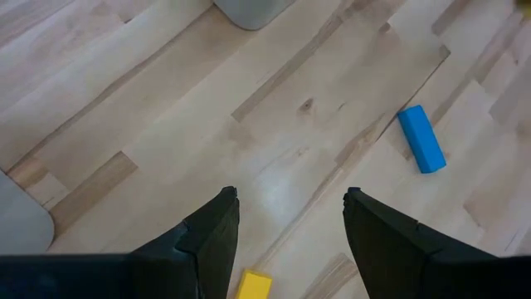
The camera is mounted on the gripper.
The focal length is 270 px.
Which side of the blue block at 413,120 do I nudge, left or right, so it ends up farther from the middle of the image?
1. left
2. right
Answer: 1
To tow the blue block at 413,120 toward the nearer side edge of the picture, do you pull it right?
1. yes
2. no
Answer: 1
